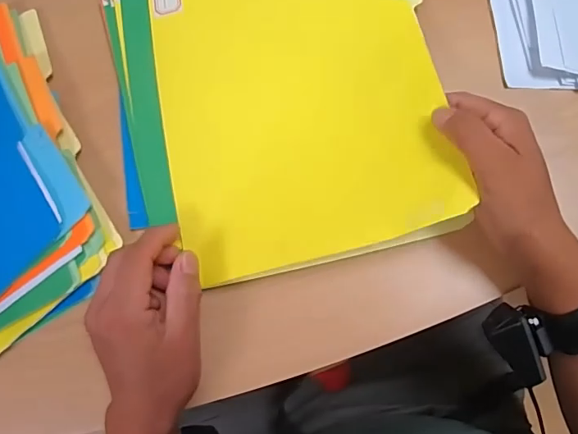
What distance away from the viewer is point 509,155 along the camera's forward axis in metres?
0.301

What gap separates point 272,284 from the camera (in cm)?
37.3

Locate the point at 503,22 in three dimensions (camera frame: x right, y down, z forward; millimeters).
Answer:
(195, -176, 404)

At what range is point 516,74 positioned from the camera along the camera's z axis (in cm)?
39.7

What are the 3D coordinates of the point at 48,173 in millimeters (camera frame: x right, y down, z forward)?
(-204, -34, 391)

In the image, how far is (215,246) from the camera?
37.9 centimetres

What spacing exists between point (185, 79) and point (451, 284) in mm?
272

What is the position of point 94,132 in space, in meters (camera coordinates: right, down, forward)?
(-0.173, -0.073, 0.420)

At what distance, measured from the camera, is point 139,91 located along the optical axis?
1.351 ft

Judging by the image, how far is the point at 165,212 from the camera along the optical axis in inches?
15.58

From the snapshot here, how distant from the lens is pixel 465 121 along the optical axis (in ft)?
1.034

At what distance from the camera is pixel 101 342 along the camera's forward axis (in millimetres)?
327

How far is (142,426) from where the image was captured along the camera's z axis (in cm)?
32.6
